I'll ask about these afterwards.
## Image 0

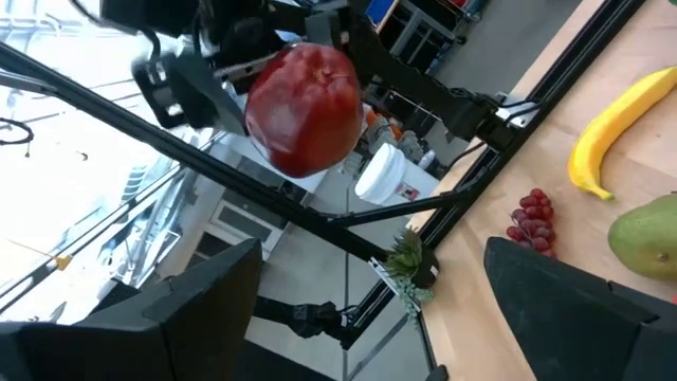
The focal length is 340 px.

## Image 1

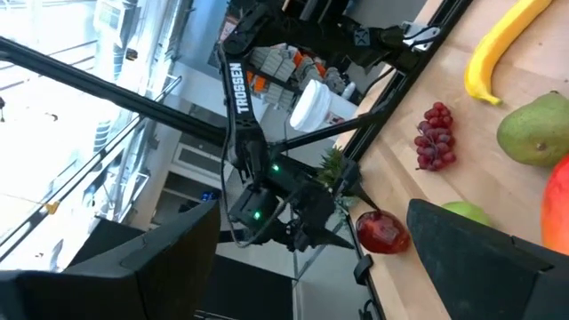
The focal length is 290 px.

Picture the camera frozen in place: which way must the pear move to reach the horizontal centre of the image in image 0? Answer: left
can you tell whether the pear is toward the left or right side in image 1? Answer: right
